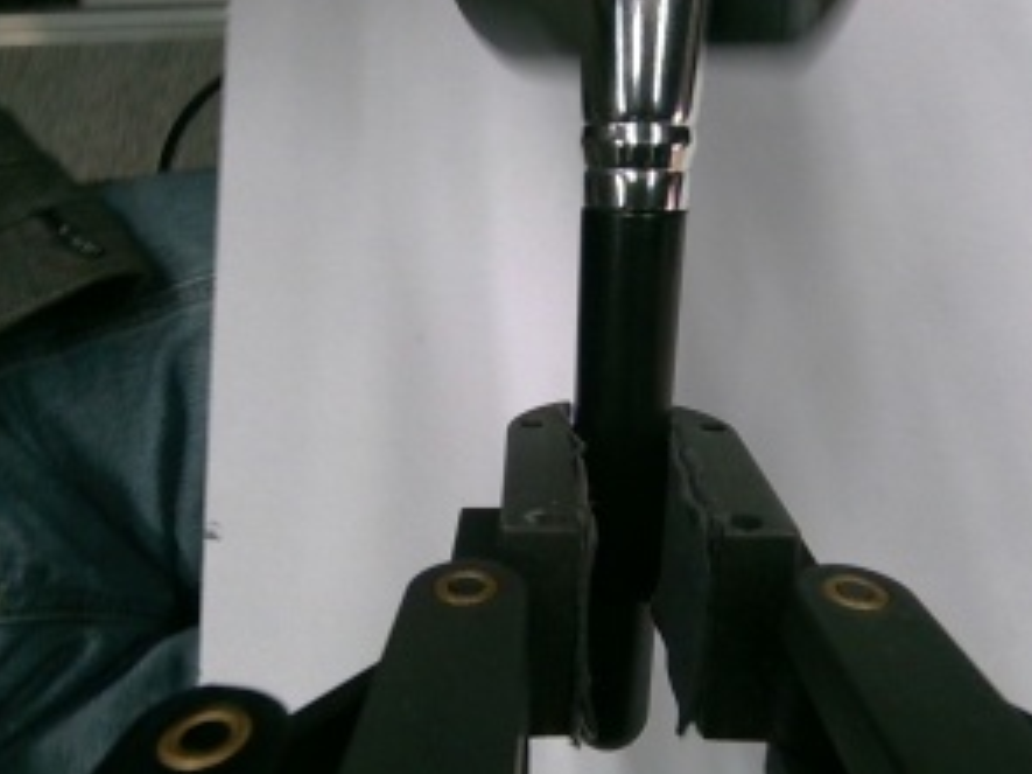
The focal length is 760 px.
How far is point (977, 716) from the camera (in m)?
0.05
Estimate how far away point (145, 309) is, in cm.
28.0
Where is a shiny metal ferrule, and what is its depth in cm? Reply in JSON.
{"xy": [638, 64], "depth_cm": 7.3}
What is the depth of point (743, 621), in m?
0.07
